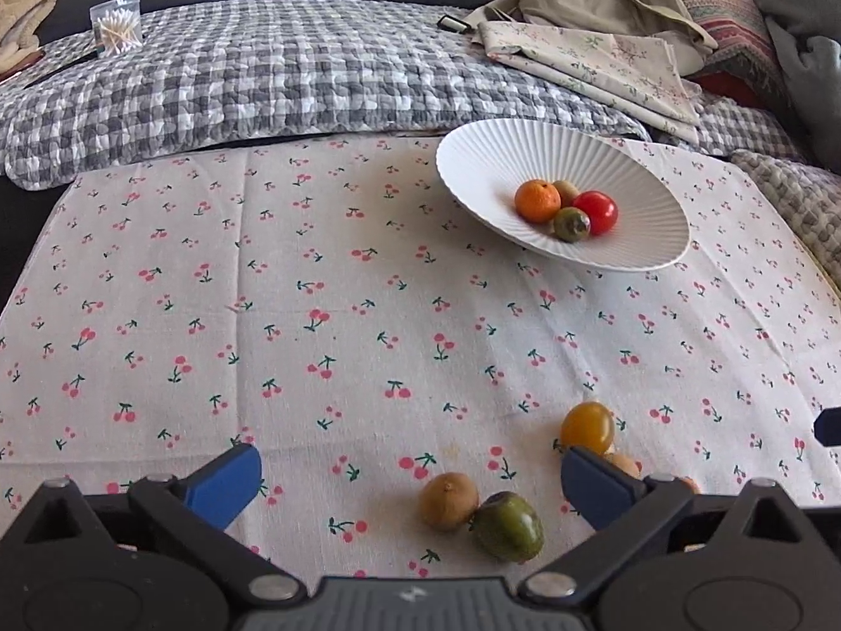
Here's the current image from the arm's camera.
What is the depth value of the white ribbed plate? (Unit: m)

That's 0.383 metres.

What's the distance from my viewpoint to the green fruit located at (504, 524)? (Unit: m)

Around 0.191 metres.

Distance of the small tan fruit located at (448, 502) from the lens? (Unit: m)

It's roughly 0.197 metres from the lens.

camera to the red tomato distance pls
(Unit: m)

About 0.343 metres from the camera.

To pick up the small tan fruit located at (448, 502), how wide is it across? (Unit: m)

I'd say 0.027 metres.

